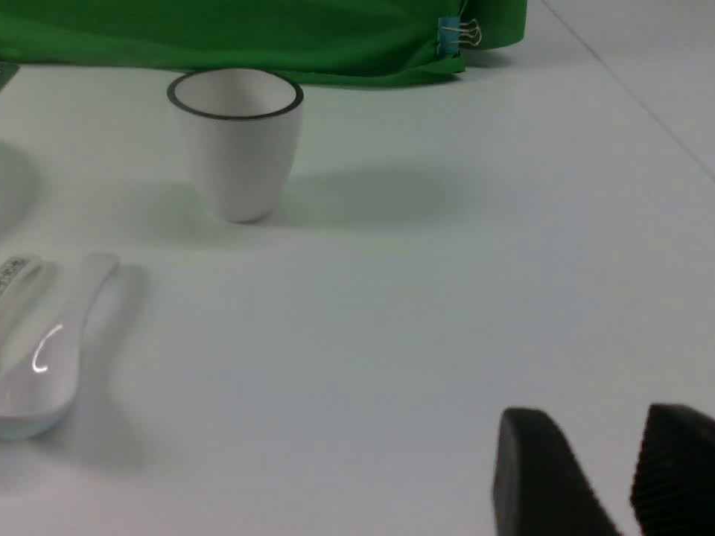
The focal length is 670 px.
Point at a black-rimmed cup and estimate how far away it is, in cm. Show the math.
Position in the image: (237, 105)
Edge pixels: (229, 68), (263, 216)
Size in pixels = sqrt((263 - 229)^2 + (216 - 68)^2) = 152 px
Real size: about 9.4 cm
Depth = focal length * real size / size in pixels = 670 * 9.4 / 152 = 41.4 cm
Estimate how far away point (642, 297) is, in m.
0.393
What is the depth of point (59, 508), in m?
0.261
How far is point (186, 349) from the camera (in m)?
0.334
